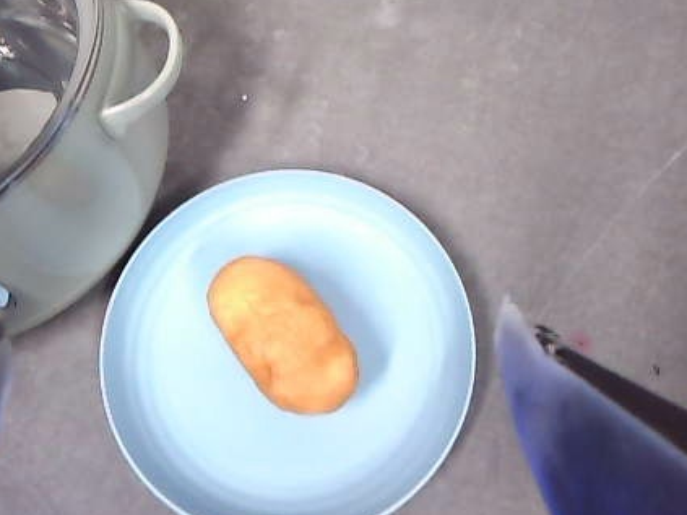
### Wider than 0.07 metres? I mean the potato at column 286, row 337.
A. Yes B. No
B.

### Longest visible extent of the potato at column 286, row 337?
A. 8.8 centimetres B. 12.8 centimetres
A.

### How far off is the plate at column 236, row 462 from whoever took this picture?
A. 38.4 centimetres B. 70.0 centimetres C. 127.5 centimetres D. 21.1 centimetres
A.

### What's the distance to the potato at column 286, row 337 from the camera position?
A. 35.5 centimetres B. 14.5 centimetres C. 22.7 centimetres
A.

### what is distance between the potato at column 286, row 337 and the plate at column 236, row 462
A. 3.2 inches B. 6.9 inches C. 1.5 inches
A.

